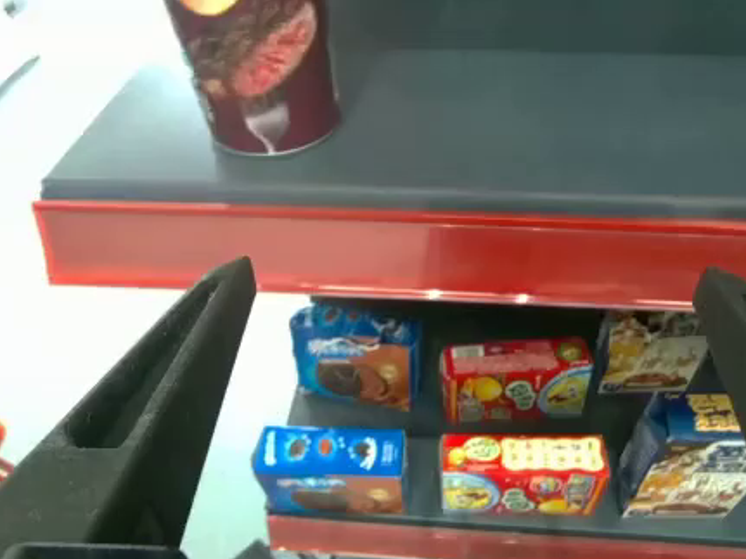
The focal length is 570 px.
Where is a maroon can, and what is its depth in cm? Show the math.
Location: (253, 38)
Edges: (194, 79), (330, 62)
Apparent size = √((330 − 194)² + (79 − 62)²) = 137 px
True size ≈ 5.8 cm
Distance = focal length × true size ÷ apparent size = 570 × 5.8 ÷ 137 = 24.1 cm
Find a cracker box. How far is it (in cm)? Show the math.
Location: (508, 473)
Edges: (443, 473), (607, 476)
Apparent size = √((607 − 443)² + (476 − 473)²) = 164 px
True size ≈ 14.6 cm
Distance = focal length × true size ÷ apparent size = 570 × 14.6 ÷ 164 = 50.7 cm
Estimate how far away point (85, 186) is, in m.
0.25
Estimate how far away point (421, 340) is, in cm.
60.5
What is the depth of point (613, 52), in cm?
32.1
